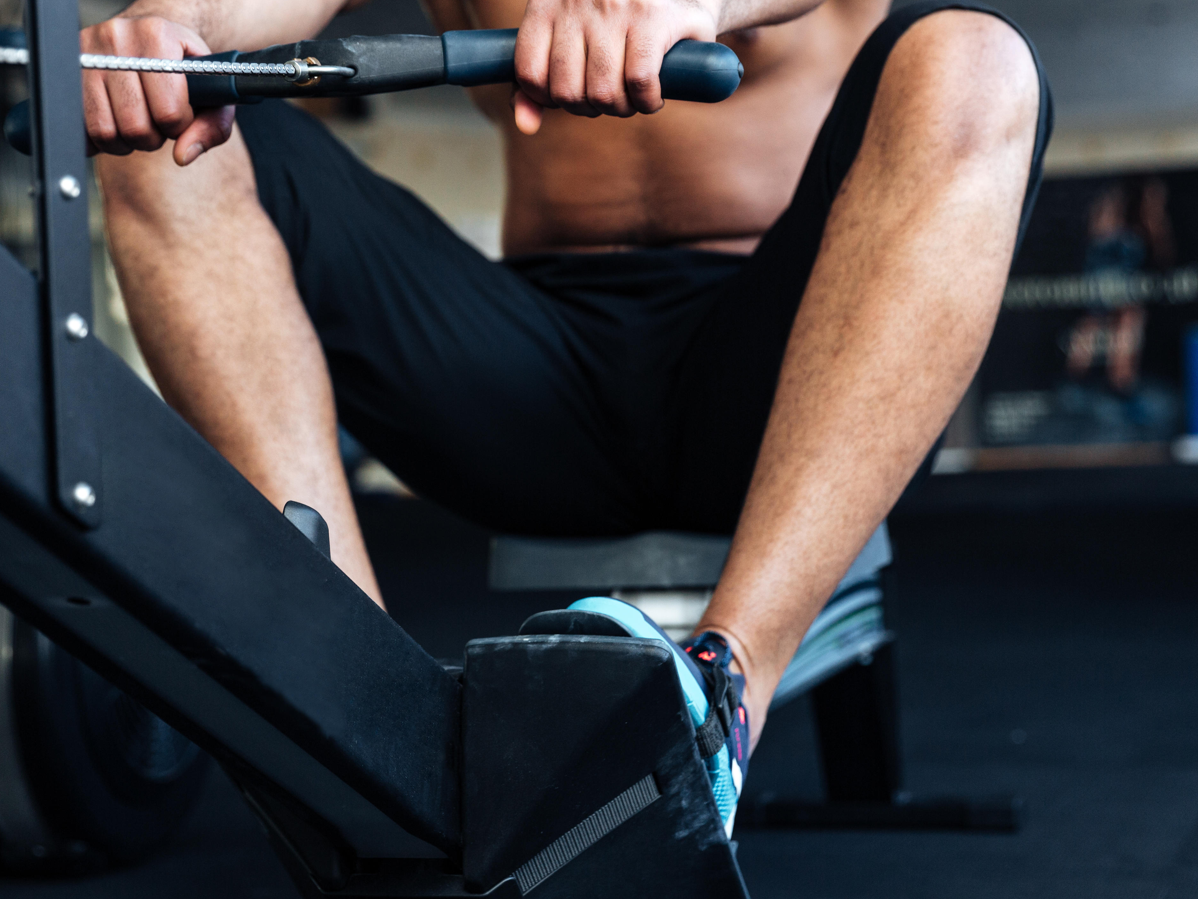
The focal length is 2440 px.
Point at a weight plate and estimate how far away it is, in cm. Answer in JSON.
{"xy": [51, 743], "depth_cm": 203.9}
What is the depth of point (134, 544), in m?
1.16
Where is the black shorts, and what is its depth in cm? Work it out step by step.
Position in the image: (557, 334)
Endpoints: (320, 339), (1025, 224)
Size in pixels = sqrt((1025 - 320)**2 + (339 - 224)**2) = 714 px
Actual size ~ 53.1 cm
Distance from the camera = focal length * actual size / size in pixels = 2440 * 53.1 / 714 = 181.5 cm
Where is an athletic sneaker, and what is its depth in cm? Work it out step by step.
Position in the image: (700, 697)
Endpoints: (623, 600), (738, 807)
Size in pixels = sqrt((738 - 623)**2 + (807 - 600)**2) = 237 px
Actual size ~ 13.6 cm
Distance from the camera = focal length * actual size / size in pixels = 2440 * 13.6 / 237 = 140.0 cm
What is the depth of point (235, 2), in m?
1.69
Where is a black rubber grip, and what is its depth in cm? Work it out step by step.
Position in the image: (416, 69)
Endpoints: (8, 113), (735, 59)
Size in pixels = sqrt((735 - 8)**2 + (113 - 59)**2) = 729 px
Actual size ~ 38.2 cm
Distance from the camera = focal length * actual size / size in pixels = 2440 * 38.2 / 729 = 127.9 cm
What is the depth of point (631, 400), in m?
1.83
